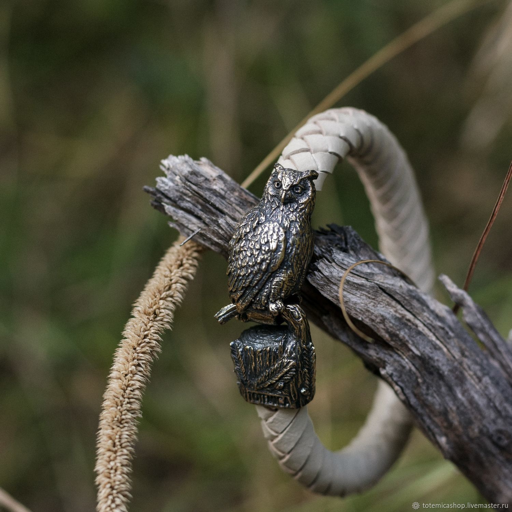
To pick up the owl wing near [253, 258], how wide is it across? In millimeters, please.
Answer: To fit around the owl wing near [253, 258], the fingers should spread 9 mm.
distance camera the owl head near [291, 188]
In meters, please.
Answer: The range from the camera to the owl head near [291, 188] is 0.144 m.
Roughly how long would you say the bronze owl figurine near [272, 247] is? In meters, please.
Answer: Along its longest axis, the bronze owl figurine near [272, 247] measures 0.027 m.
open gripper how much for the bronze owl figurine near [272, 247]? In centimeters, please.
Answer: The physical width of the bronze owl figurine near [272, 247] comes out to 1.4 cm.
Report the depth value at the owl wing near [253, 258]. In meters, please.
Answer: The z-distance from the camera to the owl wing near [253, 258] is 0.141 m.
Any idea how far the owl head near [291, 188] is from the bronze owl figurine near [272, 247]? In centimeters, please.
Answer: The bronze owl figurine near [272, 247] lies at a distance from the owl head near [291, 188] of about 1.1 cm.
